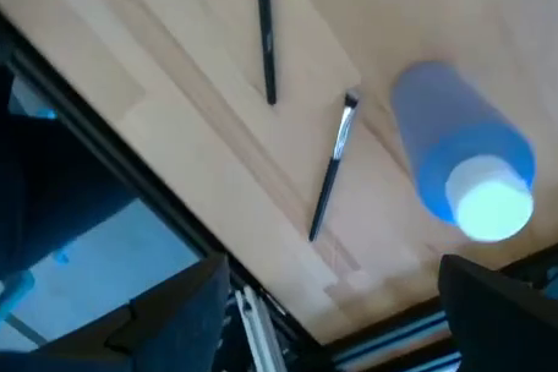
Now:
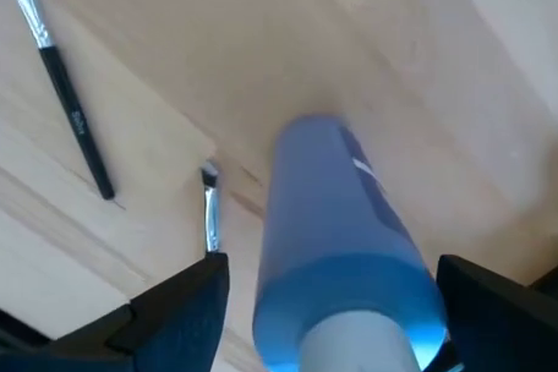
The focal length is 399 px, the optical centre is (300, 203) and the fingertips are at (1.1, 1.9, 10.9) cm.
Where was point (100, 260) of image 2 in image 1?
[249, 153]
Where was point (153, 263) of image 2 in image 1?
[288, 162]
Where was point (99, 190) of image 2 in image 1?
[266, 95]
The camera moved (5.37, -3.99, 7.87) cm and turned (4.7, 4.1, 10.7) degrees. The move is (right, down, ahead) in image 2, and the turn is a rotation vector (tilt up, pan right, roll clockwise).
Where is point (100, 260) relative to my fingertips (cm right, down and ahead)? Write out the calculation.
In image 1: (249, 153)
Lens distortion: small
With the camera's turn undone = (249, 153) rotated by (-4.7, -4.1, -10.7) degrees = (215, 198)
Parallax in x = 215 - 100 = 115 px
Pixels from centre = 215 - 300 = -85 px
Depth = (focal length · move right - pixels from centre · move ahead) / parallax = (399 · 5.37 - (-85) · 7.87) / 115 = (2142.63 - (-668.95)) / 115 = 2811.58 / 115 = 24.4 cm
Right of the camera = (x - centre x) · depth / focal length = (100 - 300) · 24.4 / 399 = -12.2 cm
Down from the camera = (y - centre y) · depth / focal length = (260 - 203) · 24.4 / 399 = 3.5 cm
From the fingertips = (right, down, depth) - fingertips = (-12.2, 3.5, 24.4) - (1.1, 1.9, 10.9) = (-13.3, 1.6, 13.5) cm
Between the fingers? no
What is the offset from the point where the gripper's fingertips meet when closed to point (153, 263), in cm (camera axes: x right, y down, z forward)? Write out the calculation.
In image 1: (288, 162)
Lens distortion: small
With the camera's turn undone = (288, 162) rotated by (-4.7, -4.1, -10.7) degrees = (255, 200)
Parallax in x = 255 - 153 = 102 px
Pixels from centre = 255 - 300 = -45 px
Depth = (focal length · move right - pixels from centre · move ahead) / parallax = (399 · 5.37 - (-45) · 7.87) / 102 = (2142.63 - (-354.15)) / 102 = 2496.78 / 102 = 24.5 cm
Right of the camera = (x - centre x) · depth / focal length = (153 - 300) · 24.5 / 399 = -9.0 cm
Down from the camera = (y - centre y) · depth / focal length = (263 - 203) · 24.5 / 399 = 3.7 cm
From the fingertips = (right, down, depth) - fingertips = (-9.0, 3.7, 24.5) - (1.1, 1.9, 10.9) = (-10.1, 1.8, 13.6) cm
Between the fingers? no
